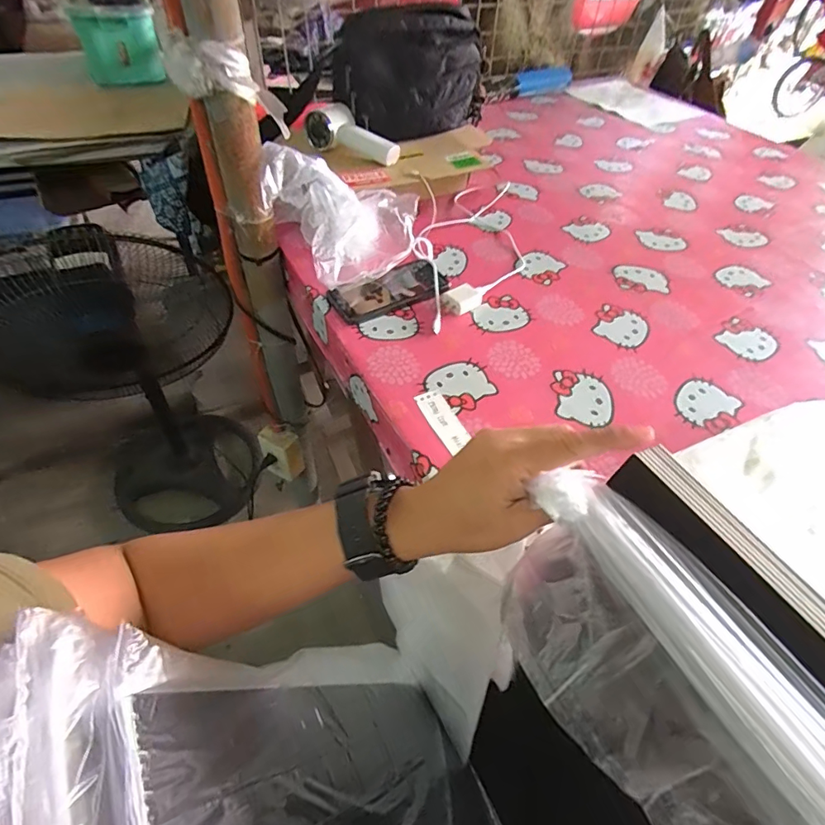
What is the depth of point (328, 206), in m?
0.618
